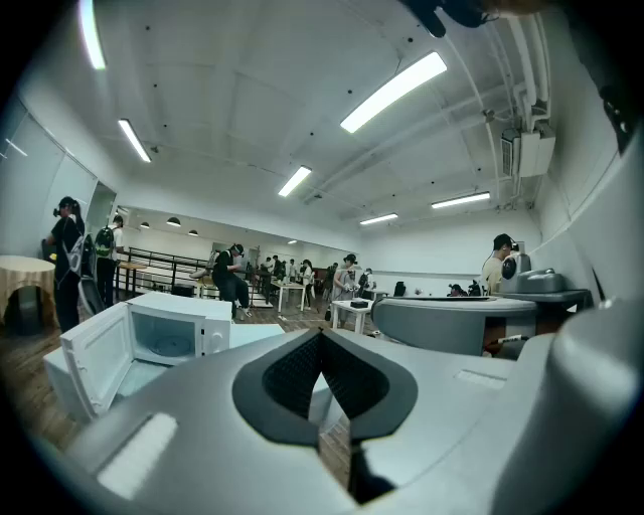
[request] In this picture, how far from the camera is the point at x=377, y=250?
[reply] 217 inches
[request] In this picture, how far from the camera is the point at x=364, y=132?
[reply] 83 inches
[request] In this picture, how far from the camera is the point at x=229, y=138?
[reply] 93 inches
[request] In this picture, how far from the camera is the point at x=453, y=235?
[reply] 139 inches
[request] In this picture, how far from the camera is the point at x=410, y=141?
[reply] 79 inches
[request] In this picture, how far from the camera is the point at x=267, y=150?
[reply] 108 inches
